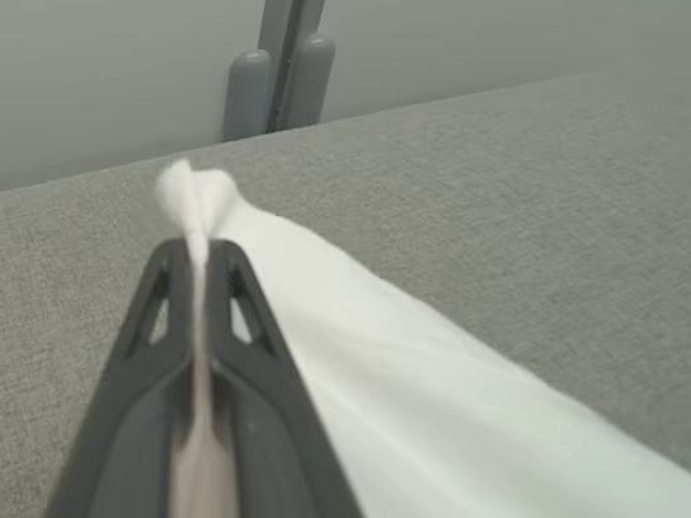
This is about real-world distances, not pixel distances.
Length of the straight line joining the spot at pixel (223,20) and the spot at pixel (225,86)? A rough figure will do. 0.07 metres
How far into the scene is the spot at pixel (661,316), counting from the camera? A rough figure will do. 0.25 metres
What's the camera's distance to the spot at pixel (519,270)? A rough figure will do. 0.25 metres
